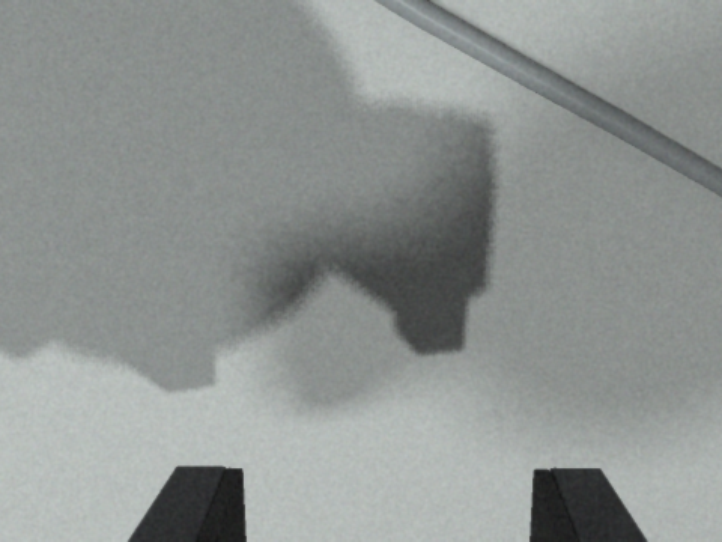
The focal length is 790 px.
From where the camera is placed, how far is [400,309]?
0.535 ft

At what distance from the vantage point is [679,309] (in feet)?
0.577

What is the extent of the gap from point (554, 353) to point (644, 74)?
6.1 cm

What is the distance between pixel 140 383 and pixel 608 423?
10.5 cm

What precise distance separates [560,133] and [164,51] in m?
0.077

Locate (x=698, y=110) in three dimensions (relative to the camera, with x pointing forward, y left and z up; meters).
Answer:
(0.161, -0.069, 0.033)

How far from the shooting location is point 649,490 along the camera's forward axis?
192 millimetres

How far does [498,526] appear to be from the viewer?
0.187m

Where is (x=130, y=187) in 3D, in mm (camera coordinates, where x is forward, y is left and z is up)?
(145, 42, 15)

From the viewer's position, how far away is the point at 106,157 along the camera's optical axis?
0.142 metres

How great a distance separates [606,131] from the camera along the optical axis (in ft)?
0.512

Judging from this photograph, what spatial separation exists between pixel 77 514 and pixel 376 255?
0.082m

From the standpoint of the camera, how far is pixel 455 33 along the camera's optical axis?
0.465 feet

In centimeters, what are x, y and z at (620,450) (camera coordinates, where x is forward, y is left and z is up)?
(18.6, -6.2, -4.3)

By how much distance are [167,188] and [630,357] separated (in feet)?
0.353

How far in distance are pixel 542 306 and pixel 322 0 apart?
0.077 m

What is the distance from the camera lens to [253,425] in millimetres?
166

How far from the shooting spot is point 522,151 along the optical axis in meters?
0.156
